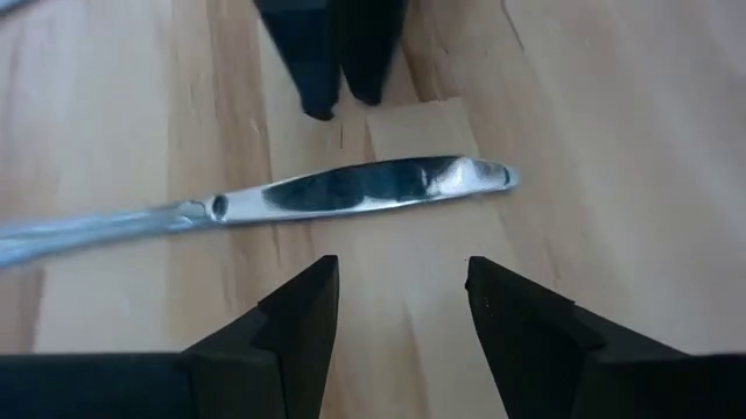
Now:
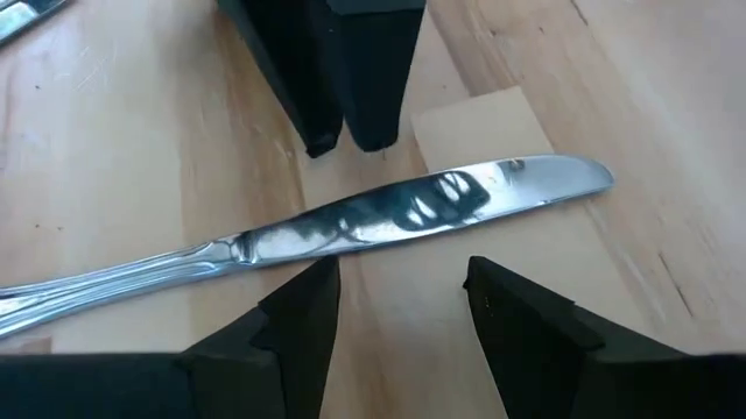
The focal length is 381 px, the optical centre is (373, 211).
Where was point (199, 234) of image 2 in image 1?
[177, 191]
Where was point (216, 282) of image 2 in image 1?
[190, 235]
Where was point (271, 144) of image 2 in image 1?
[246, 122]
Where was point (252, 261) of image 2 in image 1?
[224, 219]
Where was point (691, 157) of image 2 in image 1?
[585, 171]
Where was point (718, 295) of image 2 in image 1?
[584, 277]
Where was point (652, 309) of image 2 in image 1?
hidden
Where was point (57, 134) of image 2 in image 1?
[53, 91]
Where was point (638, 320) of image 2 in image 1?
hidden
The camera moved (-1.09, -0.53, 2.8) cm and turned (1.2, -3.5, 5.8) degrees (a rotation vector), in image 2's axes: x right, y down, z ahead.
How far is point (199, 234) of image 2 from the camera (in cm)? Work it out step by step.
Same point in image 1: (177, 191)
Lens distortion: small
With the camera's turn undone = (177, 191) rotated by (-1.2, 3.5, -5.8) degrees = (205, 218)
Shift in y = 218 − 234 = -16 px
Pixels from centre = 218 − 211 = 7 px
Depth = (focal length × move down − pixels from centre × move ahead) ÷ shift = (381 × (-0.53) − 7 × 2.8) ÷ (-16) = (-201.93 − 19.6) ÷ (-16) = -221.53 ÷ (-16) = 13.8 cm
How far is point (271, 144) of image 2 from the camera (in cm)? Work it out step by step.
Same point in image 1: (246, 122)
Lens distortion: small
With the camera's turn undone = (246, 122) rotated by (-1.2, 3.5, -5.8) degrees = (264, 144)
Shift in x = 264 − 271 = -7 px, too small to triangulate
Estimated depth ≈ 14.7 cm
